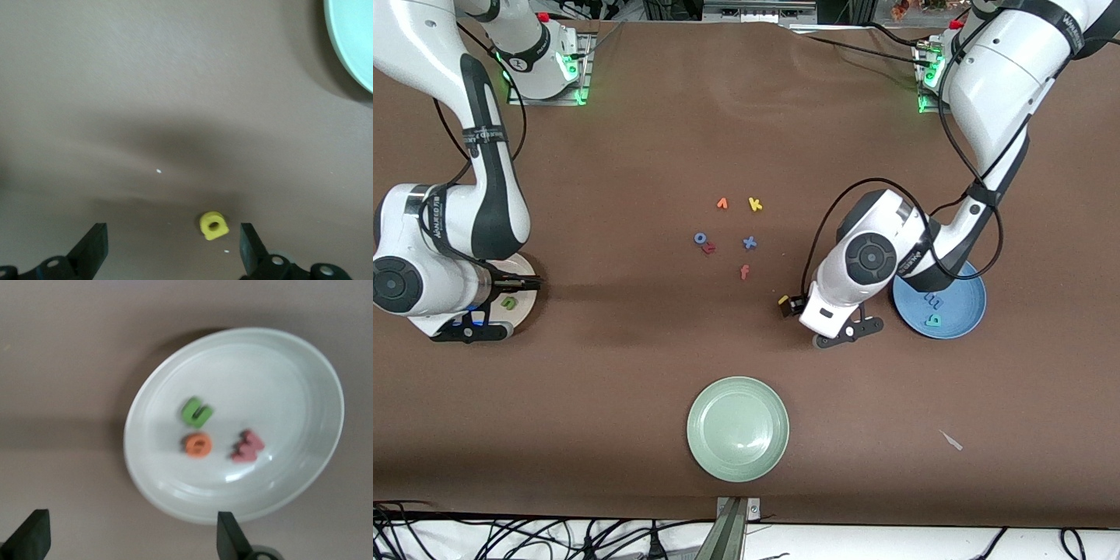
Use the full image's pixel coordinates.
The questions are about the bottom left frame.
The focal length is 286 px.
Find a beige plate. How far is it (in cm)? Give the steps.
Position in the image: (299, 376)
Edge pixels: (139, 489), (329, 362)
Span in pixels = sqrt((329 - 139)^2 + (489 - 362)^2) = 229 px
Actual span: about 19.7 cm
Distance = focal length * actual span / span in pixels = 286 * 19.7 / 229 = 24.6 cm
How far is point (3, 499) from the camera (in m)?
0.296
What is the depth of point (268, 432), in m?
0.278
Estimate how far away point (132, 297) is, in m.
0.221
